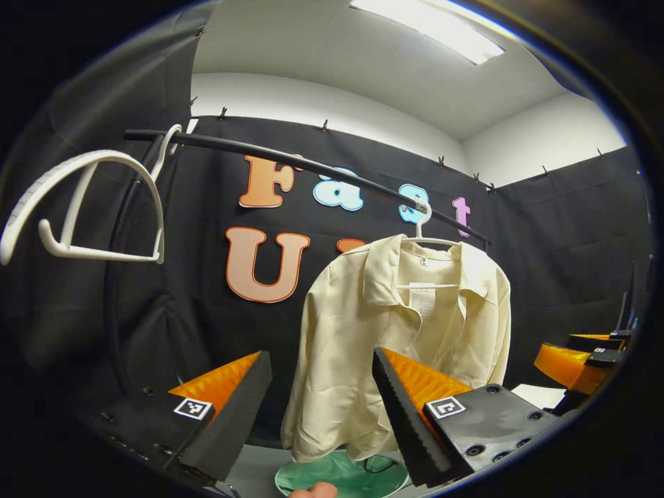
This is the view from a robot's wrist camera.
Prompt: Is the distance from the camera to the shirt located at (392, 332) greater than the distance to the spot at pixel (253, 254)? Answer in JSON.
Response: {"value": false}

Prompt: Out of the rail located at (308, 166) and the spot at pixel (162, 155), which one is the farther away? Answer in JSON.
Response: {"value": "rail located at (308, 166)"}

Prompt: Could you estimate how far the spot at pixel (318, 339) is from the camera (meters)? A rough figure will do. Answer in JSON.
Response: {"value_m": 0.34}

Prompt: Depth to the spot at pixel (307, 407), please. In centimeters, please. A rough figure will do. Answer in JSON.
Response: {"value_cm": 28}

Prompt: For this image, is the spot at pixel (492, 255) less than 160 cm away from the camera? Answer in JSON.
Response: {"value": true}

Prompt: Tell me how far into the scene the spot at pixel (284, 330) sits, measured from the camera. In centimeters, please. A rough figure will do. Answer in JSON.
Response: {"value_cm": 77}

